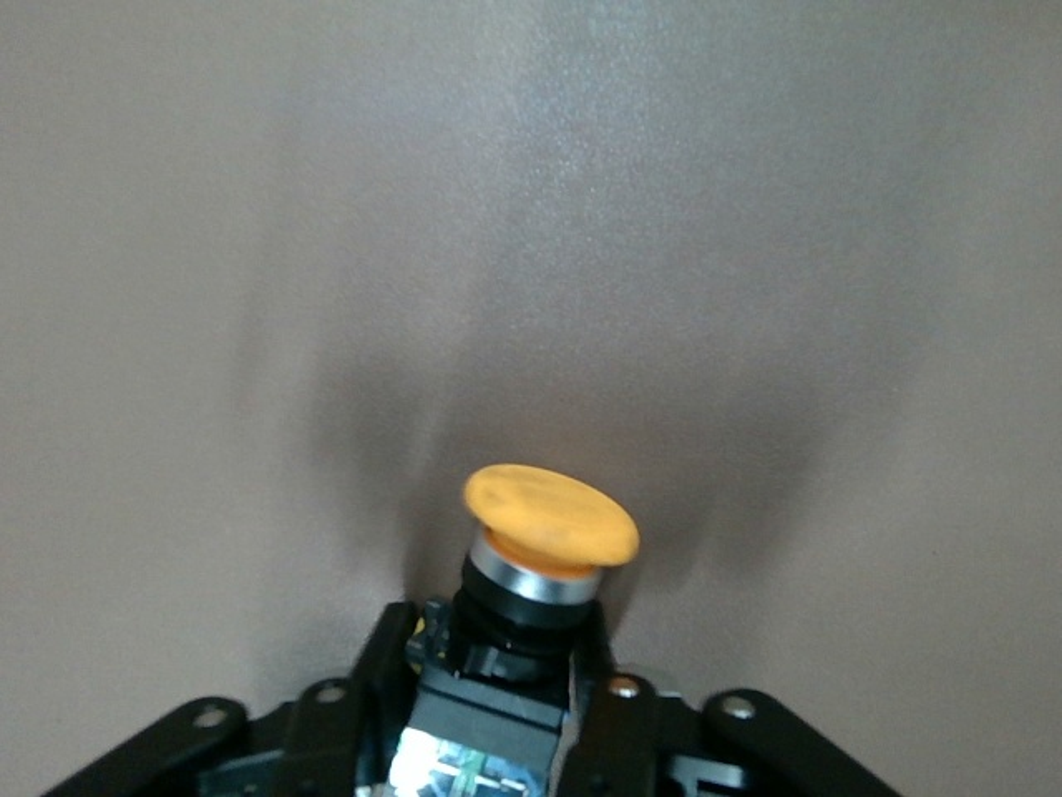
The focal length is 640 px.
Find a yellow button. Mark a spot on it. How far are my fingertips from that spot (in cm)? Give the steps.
Where the fingertips would meet: at (492, 635), depth ≈ 16.4 cm
Yellow button: at (551, 523), depth ≈ 12.7 cm
Forward = object depth - fingertip depth = 12.7 - 16.4 = -3.7 cm
Right of the fingertips ≈ 1.4 cm
Down from the fingertips ≈ -3.6 cm
Straight-line distance = sqrt(forward^2 + right^2 + down^2) = sqrt((-3.7)^2 + 1.4^2 + (-3.6)^2) = 5.3 cm
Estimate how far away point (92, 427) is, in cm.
16.3
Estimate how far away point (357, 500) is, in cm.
16.1
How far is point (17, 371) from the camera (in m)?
0.163
